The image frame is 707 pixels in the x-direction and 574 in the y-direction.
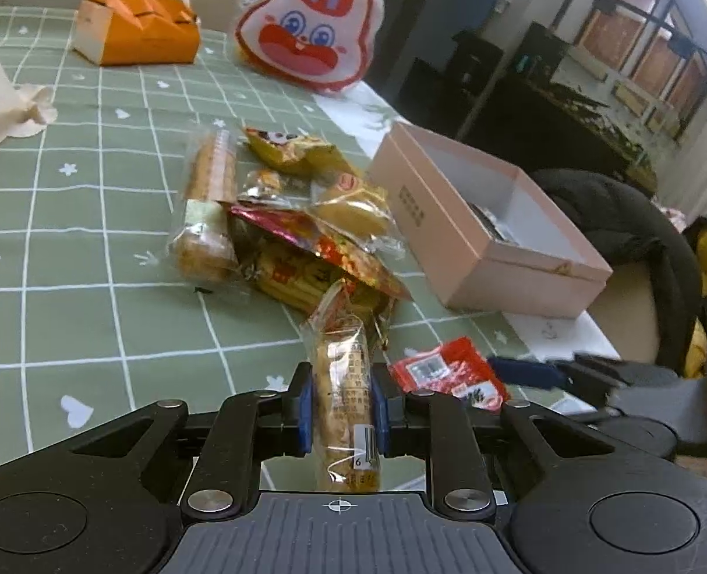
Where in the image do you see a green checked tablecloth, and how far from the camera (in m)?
[16, 245], 0.193 m

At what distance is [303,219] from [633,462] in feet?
0.775

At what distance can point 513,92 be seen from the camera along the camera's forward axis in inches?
83.98

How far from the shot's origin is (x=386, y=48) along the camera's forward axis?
2896 mm

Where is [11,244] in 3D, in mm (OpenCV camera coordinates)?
(-194, -22, 191)

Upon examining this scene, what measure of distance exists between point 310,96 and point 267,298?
0.432 metres

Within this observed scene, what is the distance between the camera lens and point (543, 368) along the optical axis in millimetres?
257

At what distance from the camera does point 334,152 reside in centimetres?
38.0

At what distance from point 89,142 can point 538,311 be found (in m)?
0.421

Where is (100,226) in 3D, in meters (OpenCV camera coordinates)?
(-0.156, -0.036, 0.235)

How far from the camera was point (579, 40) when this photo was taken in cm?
217.8

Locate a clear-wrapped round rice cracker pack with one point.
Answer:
(345, 385)

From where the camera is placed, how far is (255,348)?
0.228m

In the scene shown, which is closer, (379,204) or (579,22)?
(379,204)

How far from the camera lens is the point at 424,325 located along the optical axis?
306 mm

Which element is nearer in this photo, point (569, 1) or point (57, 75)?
point (57, 75)

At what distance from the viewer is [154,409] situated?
88 millimetres

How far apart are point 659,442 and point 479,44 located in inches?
99.49

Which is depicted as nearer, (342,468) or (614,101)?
(342,468)
